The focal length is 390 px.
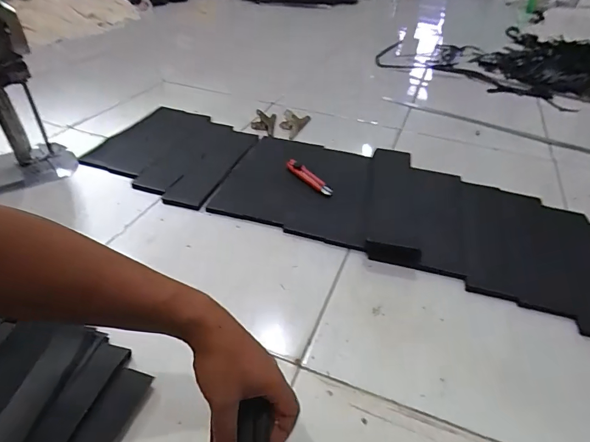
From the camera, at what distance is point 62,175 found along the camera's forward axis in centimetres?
85.9

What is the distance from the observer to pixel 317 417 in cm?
47.2

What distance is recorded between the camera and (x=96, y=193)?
2.648 ft

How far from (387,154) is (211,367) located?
689 mm

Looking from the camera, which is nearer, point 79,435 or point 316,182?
point 79,435

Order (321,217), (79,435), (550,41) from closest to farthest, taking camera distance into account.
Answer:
1. (79,435)
2. (321,217)
3. (550,41)

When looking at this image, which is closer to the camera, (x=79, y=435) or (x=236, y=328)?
(x=236, y=328)

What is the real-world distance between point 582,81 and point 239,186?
1.366 meters

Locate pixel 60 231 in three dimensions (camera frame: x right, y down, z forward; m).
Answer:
(-0.199, 0.009, 0.332)

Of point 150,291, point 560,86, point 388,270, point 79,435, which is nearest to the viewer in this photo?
point 150,291

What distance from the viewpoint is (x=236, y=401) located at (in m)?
0.353

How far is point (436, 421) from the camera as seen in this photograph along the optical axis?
1.518 feet

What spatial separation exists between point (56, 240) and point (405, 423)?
1.398 feet

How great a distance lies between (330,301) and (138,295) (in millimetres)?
335

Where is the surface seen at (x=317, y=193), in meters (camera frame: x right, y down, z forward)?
(0.050, -0.061, 0.853)

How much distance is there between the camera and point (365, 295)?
0.614m

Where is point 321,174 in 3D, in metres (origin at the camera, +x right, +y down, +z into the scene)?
(0.060, -0.103, 0.854)

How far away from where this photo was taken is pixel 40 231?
1.050ft

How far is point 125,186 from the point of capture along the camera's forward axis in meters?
0.833

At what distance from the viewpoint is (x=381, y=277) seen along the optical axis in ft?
2.138

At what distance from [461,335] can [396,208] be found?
0.322m

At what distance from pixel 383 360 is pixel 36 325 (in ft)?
1.555

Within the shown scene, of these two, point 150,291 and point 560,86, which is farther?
point 560,86
